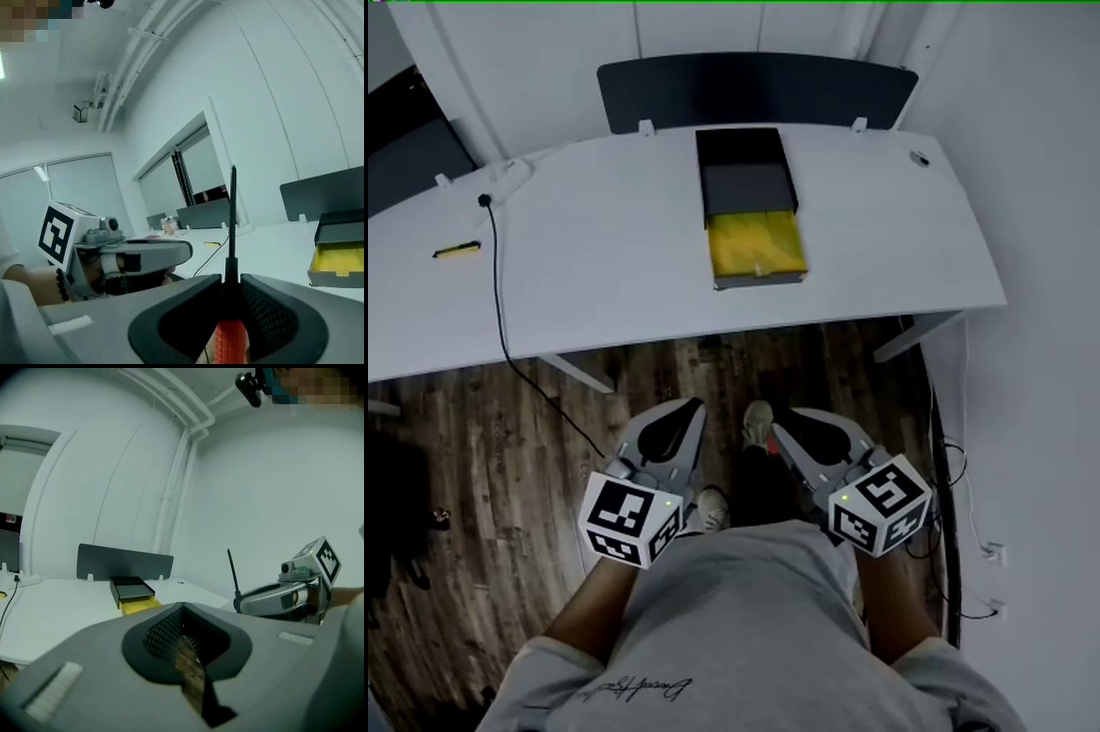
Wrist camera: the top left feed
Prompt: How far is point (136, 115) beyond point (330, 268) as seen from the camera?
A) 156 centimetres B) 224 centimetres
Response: B

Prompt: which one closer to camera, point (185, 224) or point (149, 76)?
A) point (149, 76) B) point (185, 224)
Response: B

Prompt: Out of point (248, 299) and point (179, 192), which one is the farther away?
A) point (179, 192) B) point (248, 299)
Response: A

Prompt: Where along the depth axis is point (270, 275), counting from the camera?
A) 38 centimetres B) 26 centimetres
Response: A

